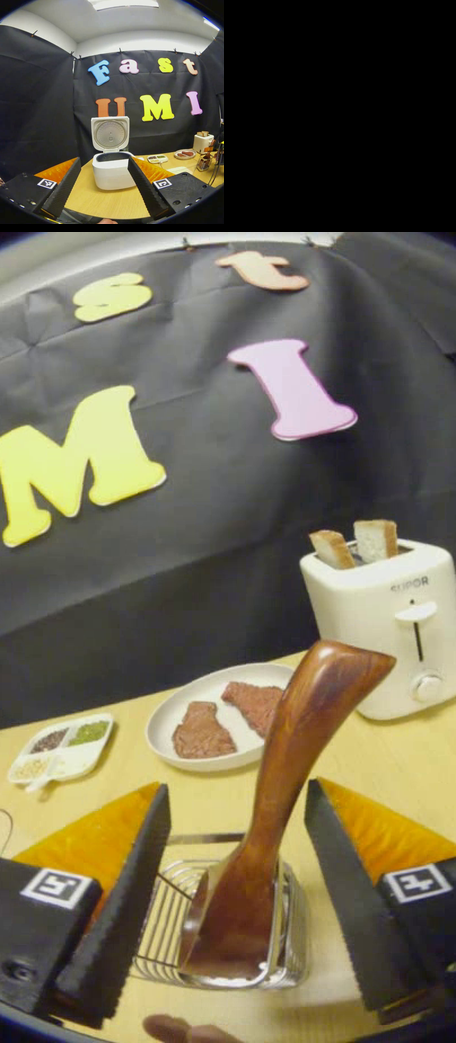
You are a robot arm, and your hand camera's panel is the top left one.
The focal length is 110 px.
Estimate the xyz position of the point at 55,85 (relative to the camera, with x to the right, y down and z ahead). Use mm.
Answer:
(-534, -286, 843)

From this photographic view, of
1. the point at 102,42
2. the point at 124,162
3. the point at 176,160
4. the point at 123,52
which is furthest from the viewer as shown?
the point at 102,42

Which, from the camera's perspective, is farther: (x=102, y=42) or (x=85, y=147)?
(x=102, y=42)

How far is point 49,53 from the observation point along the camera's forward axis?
755 millimetres

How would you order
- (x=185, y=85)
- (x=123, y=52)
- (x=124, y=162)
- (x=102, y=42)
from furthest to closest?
(x=102, y=42) > (x=123, y=52) > (x=185, y=85) > (x=124, y=162)

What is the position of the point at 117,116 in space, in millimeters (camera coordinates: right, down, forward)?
(55, 44, 994)

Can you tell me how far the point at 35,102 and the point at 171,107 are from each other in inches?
48.40

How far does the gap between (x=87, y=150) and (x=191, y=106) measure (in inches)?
47.29

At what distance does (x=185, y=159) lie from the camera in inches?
20.90

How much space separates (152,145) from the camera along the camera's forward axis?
88.4 cm

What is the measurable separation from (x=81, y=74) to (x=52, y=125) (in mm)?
730

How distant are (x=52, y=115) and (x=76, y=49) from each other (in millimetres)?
1852

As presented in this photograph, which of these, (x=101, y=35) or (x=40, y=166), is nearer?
(x=40, y=166)

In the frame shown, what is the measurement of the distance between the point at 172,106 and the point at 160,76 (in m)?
0.386

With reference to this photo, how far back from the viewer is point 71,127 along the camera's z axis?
0.947 meters

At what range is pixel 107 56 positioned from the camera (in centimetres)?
112.1

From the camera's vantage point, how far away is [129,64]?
1048 millimetres

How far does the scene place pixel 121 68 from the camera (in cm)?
105.5

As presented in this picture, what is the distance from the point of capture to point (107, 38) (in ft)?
5.520

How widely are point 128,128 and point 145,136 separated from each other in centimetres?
40.2

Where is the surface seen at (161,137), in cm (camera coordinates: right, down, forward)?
(47.3, 26.9, 88.0)

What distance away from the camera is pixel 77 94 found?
3.449 feet

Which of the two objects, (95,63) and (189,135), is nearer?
(189,135)
